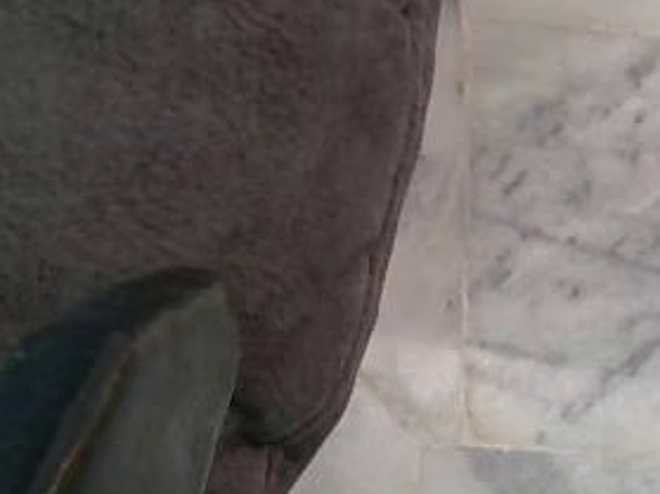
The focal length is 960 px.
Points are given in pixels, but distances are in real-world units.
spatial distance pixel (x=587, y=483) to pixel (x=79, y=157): 60 cm
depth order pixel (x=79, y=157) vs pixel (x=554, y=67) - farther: pixel (x=554, y=67)
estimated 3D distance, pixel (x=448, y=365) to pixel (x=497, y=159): 15 cm
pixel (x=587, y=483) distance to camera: 65 cm
